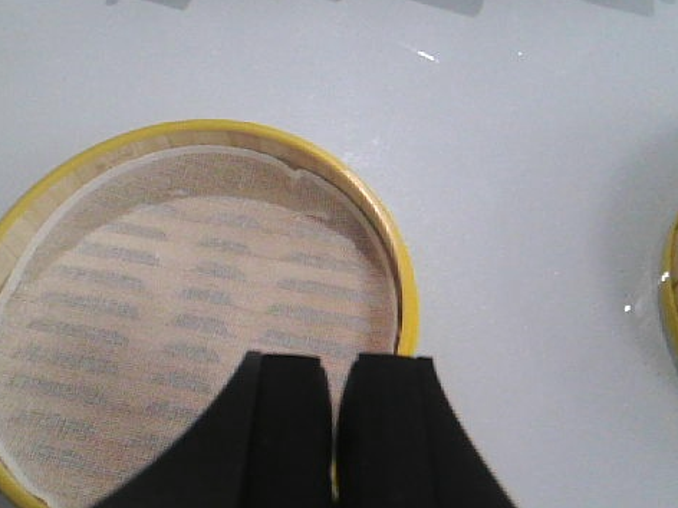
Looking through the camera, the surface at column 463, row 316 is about 396 millimetres away.
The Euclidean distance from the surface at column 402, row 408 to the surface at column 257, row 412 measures 20 millimetres.
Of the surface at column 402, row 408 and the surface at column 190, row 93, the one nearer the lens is the surface at column 402, row 408.
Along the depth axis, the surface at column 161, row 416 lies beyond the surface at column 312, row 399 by 253 millimetres.
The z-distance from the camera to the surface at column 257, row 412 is 95 millimetres.
